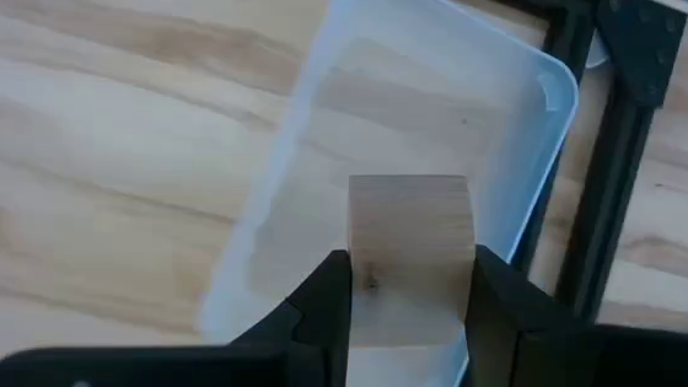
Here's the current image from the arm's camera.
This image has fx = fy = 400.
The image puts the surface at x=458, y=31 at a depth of 253 millimetres.
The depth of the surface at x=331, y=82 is 245 millimetres.
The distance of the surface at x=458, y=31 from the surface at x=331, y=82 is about 89 millimetres.
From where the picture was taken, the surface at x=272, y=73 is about 241 millimetres away.
